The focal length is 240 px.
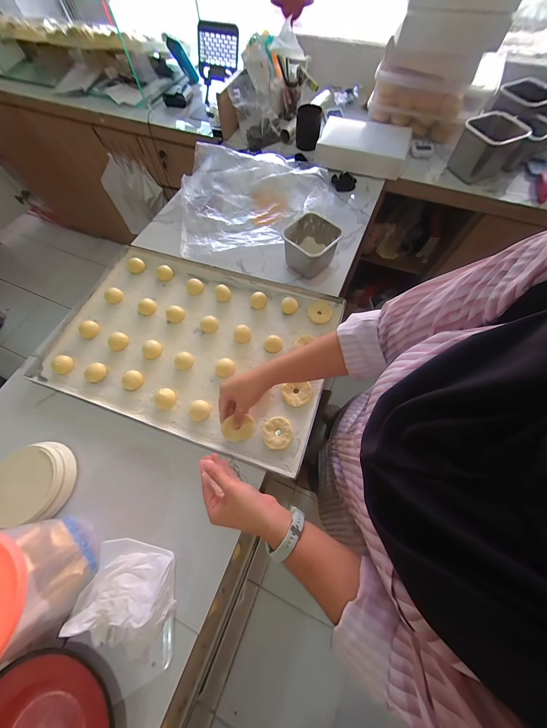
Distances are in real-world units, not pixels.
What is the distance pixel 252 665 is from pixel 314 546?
124.3cm

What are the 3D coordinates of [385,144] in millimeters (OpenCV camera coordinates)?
(390, -766, 829)

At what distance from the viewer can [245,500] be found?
0.308 m

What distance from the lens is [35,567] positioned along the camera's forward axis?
334 millimetres

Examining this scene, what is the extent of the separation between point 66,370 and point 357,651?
671 millimetres

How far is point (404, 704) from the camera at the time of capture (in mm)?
217

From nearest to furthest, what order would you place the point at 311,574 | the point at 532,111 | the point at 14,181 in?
the point at 311,574, the point at 532,111, the point at 14,181

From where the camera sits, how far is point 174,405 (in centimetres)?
49.6

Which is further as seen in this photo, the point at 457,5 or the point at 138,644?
the point at 457,5

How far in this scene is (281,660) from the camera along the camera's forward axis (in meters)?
1.031

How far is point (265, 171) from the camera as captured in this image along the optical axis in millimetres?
713

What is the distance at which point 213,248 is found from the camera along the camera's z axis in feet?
2.172

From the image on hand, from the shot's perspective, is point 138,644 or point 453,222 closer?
point 138,644

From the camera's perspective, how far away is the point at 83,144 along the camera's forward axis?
115.1cm

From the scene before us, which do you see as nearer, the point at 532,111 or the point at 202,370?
the point at 202,370

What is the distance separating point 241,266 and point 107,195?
1.331 meters

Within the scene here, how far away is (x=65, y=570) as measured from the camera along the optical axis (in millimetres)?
358

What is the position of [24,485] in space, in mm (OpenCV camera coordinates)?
(-423, 206, 403)

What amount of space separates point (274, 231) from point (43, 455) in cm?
72.4

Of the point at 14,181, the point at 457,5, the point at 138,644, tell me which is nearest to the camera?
the point at 138,644

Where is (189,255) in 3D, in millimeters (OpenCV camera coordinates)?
(-231, -299, 651)

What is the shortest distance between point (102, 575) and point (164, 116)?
1.564 meters

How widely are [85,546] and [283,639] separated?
122.3 cm
